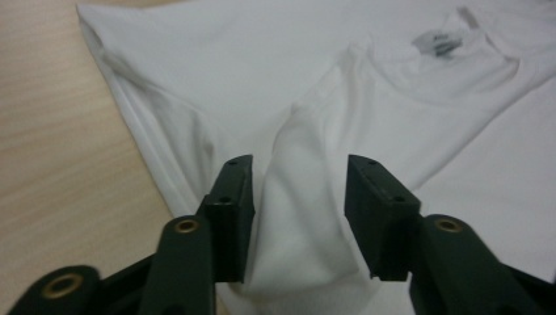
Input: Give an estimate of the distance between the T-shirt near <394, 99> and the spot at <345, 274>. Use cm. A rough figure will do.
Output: approx 14 cm
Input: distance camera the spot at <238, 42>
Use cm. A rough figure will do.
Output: Its depth is about 21 cm.
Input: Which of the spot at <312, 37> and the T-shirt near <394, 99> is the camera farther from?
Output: the spot at <312, 37>
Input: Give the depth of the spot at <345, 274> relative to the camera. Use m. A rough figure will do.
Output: The spot at <345, 274> sits about 0.10 m away.
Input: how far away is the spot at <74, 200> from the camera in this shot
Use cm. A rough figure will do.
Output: 13 cm or so.
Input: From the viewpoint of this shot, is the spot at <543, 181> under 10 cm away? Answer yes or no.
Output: no
